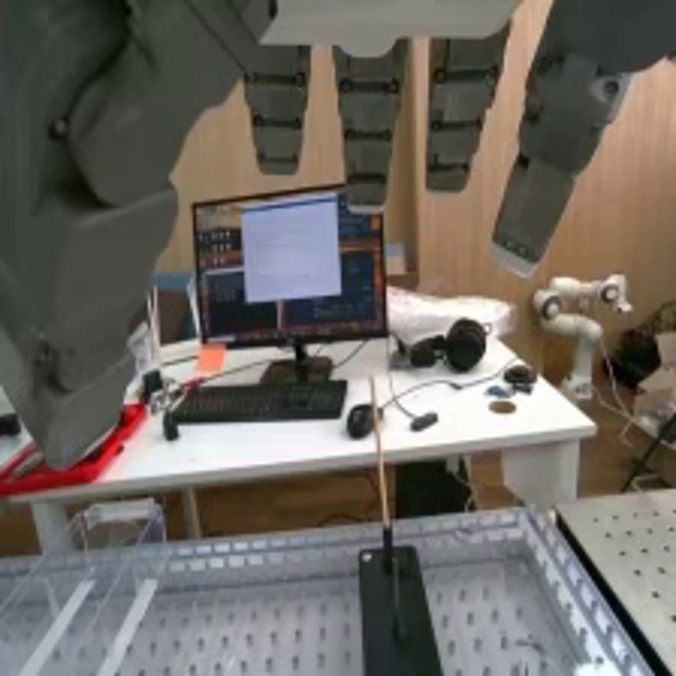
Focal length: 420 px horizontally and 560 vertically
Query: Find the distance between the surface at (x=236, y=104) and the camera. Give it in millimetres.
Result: 2664
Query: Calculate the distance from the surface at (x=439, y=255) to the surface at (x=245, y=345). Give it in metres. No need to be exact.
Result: 1.75
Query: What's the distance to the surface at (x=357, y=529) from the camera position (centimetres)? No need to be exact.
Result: 53
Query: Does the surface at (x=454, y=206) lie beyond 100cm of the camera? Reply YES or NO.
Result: YES.
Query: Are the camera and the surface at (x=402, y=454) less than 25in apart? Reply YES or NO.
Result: NO.
